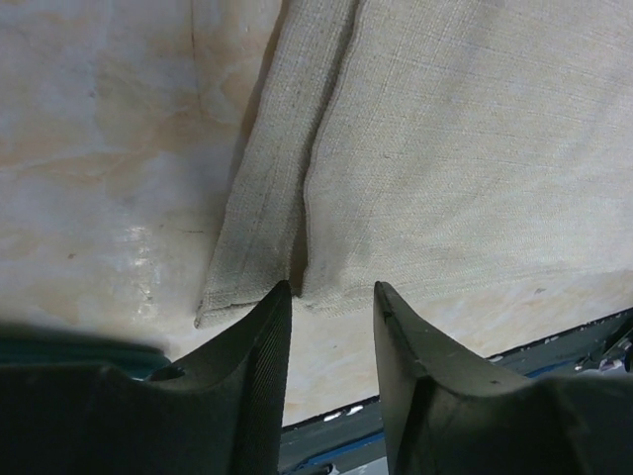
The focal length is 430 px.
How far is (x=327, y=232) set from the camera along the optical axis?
0.466 ft

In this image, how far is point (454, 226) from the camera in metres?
0.171

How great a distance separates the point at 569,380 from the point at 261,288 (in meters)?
0.124

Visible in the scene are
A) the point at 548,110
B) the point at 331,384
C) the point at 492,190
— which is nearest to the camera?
the point at 548,110

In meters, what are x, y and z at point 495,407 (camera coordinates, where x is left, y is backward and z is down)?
(-0.018, -0.043, 0.017)

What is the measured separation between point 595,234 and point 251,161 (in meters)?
0.213

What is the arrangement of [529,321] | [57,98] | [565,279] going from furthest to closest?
[529,321] > [565,279] > [57,98]

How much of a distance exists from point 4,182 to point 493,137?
13.9cm

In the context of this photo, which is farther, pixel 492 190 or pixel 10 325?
pixel 492 190

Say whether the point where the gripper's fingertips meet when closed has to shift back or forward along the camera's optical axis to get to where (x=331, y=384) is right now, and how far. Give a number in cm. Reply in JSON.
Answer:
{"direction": "forward", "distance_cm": 8.6}

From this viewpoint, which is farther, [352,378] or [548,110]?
[352,378]

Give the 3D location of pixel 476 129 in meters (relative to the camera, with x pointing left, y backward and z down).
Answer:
(-0.052, -0.138, -0.035)

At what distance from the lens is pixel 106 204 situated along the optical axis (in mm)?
106

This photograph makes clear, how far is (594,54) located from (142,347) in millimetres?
181

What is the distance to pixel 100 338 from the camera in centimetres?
13.8

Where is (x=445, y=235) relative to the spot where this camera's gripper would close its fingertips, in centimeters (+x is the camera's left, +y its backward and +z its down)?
(-4.7, -2.4, -2.0)

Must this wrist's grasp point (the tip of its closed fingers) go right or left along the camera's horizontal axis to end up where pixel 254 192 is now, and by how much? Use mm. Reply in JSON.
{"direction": "left", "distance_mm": 23}

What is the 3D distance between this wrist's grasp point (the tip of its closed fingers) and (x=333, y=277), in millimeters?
13

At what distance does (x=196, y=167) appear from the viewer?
0.356 ft

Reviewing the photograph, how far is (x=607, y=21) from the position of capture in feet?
0.416

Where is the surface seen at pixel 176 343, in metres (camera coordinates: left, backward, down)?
(0.050, -0.156, 0.038)

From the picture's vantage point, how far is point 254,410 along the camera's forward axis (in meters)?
0.076

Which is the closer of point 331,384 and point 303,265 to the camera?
point 303,265

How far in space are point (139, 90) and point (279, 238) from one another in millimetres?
61

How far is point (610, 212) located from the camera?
222 mm

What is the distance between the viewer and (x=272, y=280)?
5.88 inches
